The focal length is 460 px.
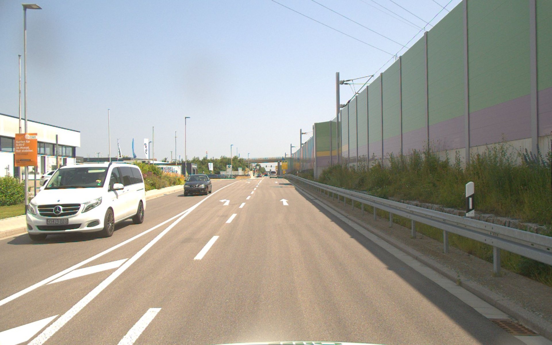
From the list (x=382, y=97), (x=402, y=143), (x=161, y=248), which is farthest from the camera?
(x=382, y=97)

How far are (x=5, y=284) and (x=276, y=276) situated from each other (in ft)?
13.1

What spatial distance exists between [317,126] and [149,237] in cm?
4072

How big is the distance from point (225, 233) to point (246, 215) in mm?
5086

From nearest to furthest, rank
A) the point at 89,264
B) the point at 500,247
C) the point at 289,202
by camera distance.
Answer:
the point at 500,247 → the point at 89,264 → the point at 289,202

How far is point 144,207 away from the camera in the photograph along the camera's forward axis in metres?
15.6

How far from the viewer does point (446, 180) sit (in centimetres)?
1474

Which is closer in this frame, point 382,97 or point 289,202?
point 289,202

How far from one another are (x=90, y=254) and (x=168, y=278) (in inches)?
125

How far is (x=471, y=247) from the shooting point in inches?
366

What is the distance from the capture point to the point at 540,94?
10.8 metres

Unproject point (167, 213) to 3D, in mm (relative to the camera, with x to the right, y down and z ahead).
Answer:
(-4614, 1708, 18956)

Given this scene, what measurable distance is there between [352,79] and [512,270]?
37.9m

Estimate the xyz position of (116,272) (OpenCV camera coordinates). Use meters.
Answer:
(-2.70, 1.62, 7.64)

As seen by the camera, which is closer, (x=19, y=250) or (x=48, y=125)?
(x=19, y=250)

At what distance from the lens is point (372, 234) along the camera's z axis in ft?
39.3

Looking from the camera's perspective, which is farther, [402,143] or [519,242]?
[402,143]

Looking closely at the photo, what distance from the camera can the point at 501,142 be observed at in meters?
12.7

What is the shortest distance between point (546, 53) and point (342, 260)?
6.74 metres

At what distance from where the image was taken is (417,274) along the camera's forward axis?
23.4 ft

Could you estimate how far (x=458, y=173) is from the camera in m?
13.8

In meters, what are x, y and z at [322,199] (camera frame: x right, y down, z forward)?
(2.29, 1.56, 25.23)

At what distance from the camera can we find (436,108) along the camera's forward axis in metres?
17.5
